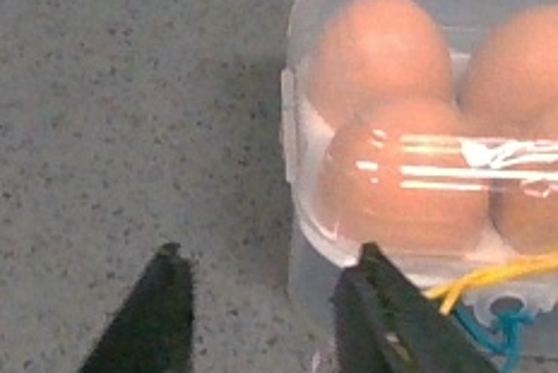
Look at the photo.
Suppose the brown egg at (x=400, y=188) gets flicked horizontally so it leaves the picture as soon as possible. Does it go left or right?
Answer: right
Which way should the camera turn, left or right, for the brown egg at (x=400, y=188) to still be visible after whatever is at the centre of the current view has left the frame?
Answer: right
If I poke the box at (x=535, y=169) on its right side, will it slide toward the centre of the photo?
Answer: yes
